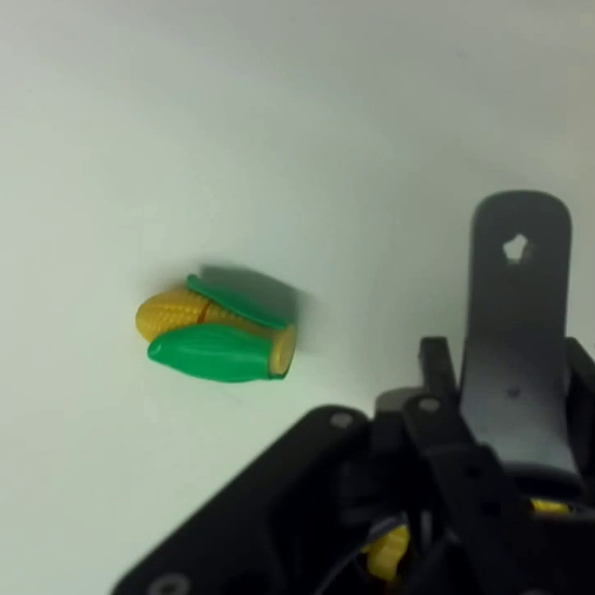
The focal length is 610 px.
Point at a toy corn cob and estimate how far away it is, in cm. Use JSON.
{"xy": [218, 340], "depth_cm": 28.1}
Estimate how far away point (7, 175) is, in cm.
30.5
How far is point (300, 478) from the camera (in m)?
0.101
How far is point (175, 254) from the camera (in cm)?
31.3
